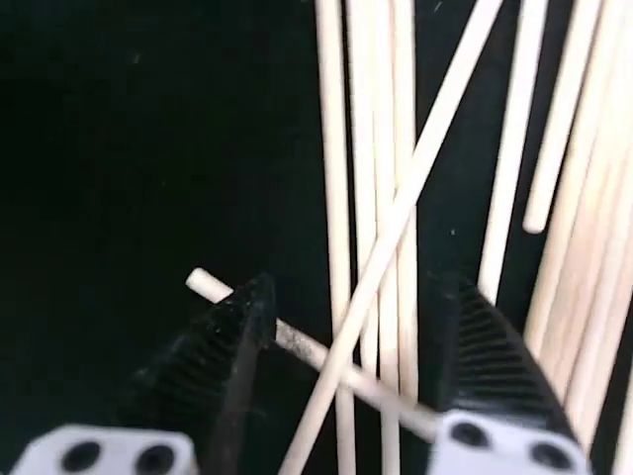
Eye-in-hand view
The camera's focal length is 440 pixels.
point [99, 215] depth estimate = 0.131 m
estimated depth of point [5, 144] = 0.128 m
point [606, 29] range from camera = 0.124 m
